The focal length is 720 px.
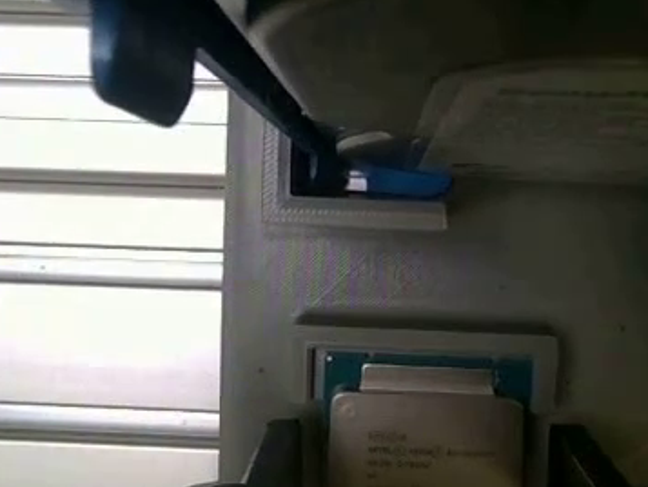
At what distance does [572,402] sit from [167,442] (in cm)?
9.9

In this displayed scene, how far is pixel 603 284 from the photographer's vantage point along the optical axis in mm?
160

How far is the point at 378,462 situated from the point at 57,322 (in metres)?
0.09

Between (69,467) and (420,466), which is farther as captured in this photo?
(69,467)

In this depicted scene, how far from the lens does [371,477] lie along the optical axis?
0.15m

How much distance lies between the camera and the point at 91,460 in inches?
7.17

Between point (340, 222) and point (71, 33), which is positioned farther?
point (71, 33)

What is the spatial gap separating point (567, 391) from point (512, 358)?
0.065 feet

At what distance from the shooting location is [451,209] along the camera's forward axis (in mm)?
162

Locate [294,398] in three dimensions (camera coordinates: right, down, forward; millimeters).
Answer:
(-6, 34, 160)

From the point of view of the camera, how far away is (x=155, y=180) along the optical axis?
174 millimetres

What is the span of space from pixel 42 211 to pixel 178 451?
6.8 centimetres

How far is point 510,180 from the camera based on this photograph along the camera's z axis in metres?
0.16

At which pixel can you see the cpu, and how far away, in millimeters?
(423, 486), 154 millimeters

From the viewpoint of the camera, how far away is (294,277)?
0.17 m

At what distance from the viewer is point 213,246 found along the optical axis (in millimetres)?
174

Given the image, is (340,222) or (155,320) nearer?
(340,222)

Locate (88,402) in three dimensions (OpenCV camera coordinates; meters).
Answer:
(-0.058, 0.039, 0.180)
